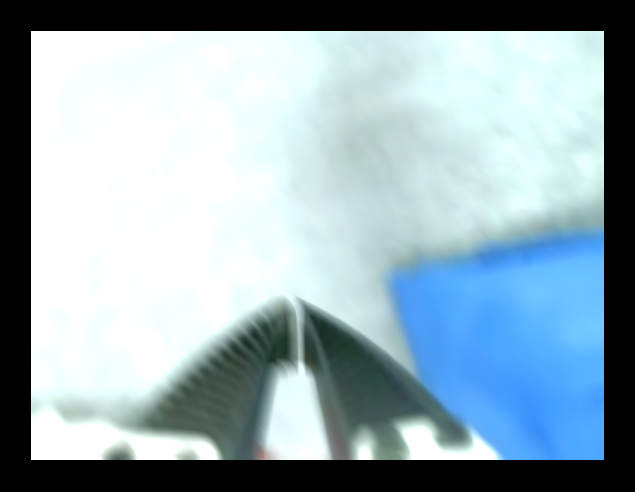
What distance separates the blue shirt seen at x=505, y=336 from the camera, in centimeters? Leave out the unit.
22.5

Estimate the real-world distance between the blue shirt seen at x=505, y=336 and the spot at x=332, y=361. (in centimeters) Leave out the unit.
15.9

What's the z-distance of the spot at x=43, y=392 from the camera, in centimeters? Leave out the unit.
27.3

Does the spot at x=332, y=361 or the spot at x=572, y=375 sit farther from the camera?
spot at x=572, y=375

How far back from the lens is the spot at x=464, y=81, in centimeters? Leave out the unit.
24.7

